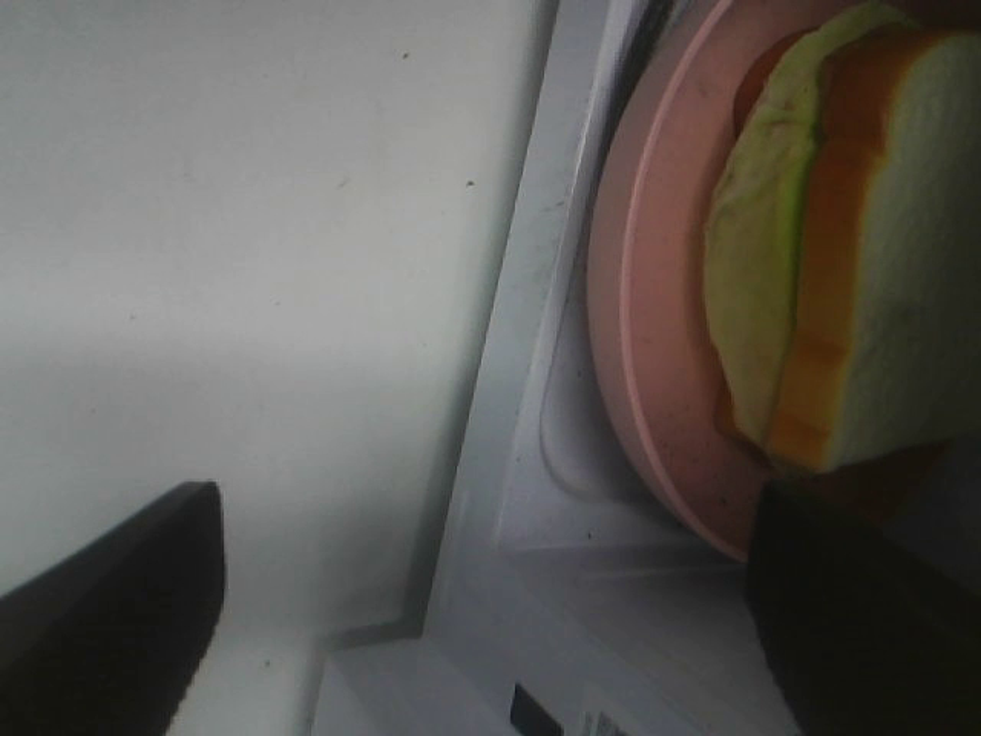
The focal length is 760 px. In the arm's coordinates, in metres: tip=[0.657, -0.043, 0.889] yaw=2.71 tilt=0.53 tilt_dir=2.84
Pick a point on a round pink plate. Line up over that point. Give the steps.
Round pink plate: at (659, 374)
Spot straight below the gripper: (250, 320)
Error right in the image ≈ 0.118 m
Error up in the image ≈ -0.020 m
Image right, in the arm's axes = (cos(yaw), sin(yaw)) = (cos(2.71), sin(2.71)) = (-0.908, 0.418)
Image up, in the arm's axes = (-sin(yaw), cos(yaw)) = (-0.418, -0.908)
Move = error right × image right + error up × image up = 0.118 × (-0.908, 0.418) + (-0.020) × (-0.418, -0.908) = (-0.099, 0.067) m
Goal = tip + move = (0.657, -0.043) + (-0.099, 0.067) = (0.558, 0.024) m
Length of the move = √((-0.099)² + 0.067²) = 0.120 m
Lined up to begin with (within 0.02 m)? 0.120 ≥ 0.02, so no
